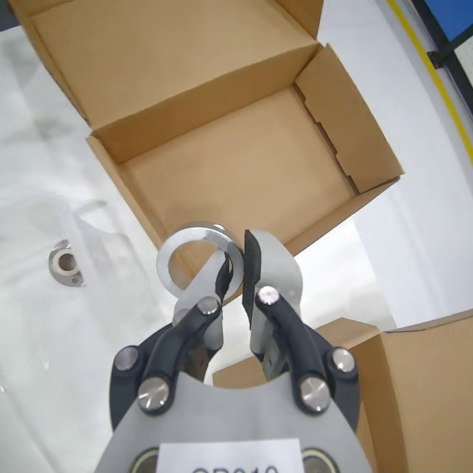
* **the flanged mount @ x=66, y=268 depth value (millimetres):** 245
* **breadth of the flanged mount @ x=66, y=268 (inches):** 1.2
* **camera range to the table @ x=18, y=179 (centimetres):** 24.0
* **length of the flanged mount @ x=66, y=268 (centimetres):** 5.0
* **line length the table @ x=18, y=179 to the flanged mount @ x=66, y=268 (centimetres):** 12.3
